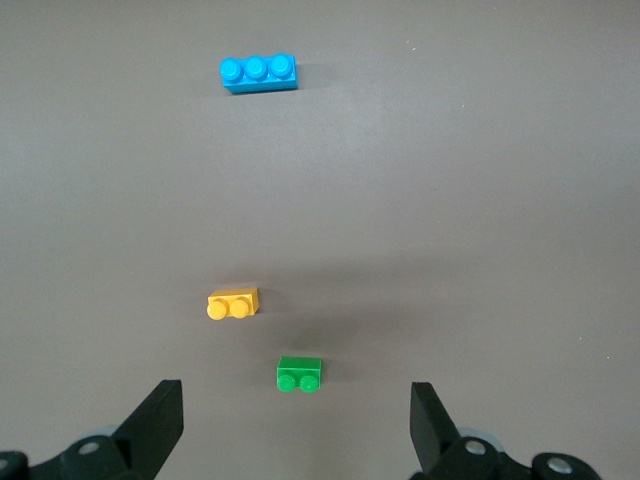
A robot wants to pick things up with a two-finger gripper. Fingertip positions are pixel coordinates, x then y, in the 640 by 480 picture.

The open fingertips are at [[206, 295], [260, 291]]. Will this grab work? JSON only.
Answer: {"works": true}

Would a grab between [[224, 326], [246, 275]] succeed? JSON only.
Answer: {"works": true}

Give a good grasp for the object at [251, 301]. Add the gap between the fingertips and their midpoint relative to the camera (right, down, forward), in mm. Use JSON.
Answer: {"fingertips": [[232, 284], [235, 319]], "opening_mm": 52, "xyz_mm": [-127, 83, 556]}

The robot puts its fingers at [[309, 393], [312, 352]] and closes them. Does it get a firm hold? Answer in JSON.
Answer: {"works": true}

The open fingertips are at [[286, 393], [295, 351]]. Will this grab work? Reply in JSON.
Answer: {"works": true}

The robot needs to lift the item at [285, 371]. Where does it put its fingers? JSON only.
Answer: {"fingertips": [[270, 373], [329, 375]]}

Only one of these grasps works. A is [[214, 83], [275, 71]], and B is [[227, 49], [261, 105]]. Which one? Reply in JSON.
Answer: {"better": "B", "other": "finger_hits_object"}

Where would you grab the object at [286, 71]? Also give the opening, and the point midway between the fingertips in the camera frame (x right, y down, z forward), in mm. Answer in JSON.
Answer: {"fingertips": [[259, 54], [263, 96]], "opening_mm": 53, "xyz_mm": [-82, -223, 510]}

